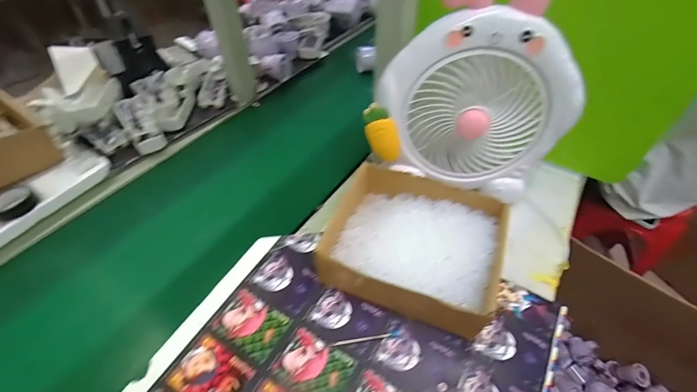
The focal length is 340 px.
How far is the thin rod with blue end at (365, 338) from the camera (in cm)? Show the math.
Edge pixels: (331, 345), (400, 332)
True size ~ 8.3 cm
Size in pixels = sqrt((400 - 331)**2 + (345 - 332)**2) = 70 px
Distance = focal length * true size / size in pixels = 340 * 8.3 / 70 = 40.3 cm
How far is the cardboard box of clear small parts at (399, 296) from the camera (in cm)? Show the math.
Edge pixels: (330, 219), (500, 279)
True size ~ 23.9 cm
Size in pixels = sqrt((500 - 330)**2 + (279 - 219)**2) = 180 px
Distance = focal length * true size / size in pixels = 340 * 23.9 / 180 = 45.1 cm
